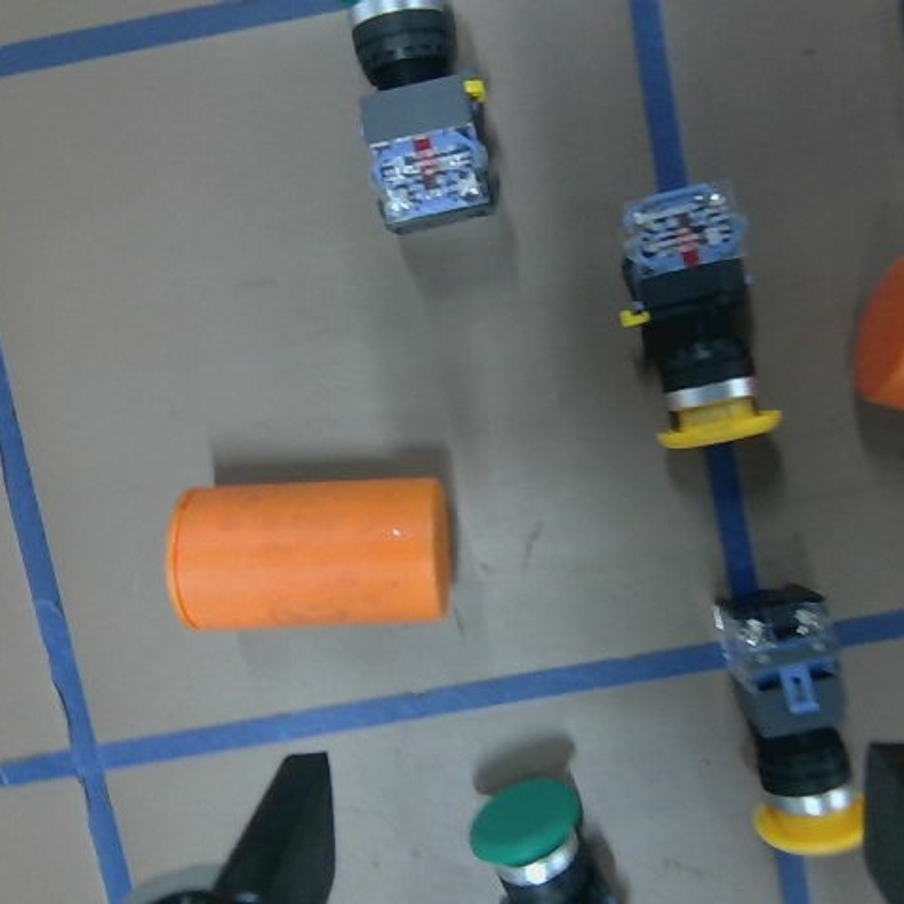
Suppose the gripper picks items starting from the bottom of the frame and working up. Which of the plain orange cylinder at pixel (349, 550) or the green button at pixel (532, 818) does it pick first?
the green button
If the plain orange cylinder at pixel (349, 550) should be pushed toward the green button at pixel (532, 818), do the fingers go on its left or right side in the camera image?
left
Measuring horizontal pixel position from the image's left edge, is the green button at pixel (532, 818) farther from that edge than the plain orange cylinder at pixel (349, 550)?
yes
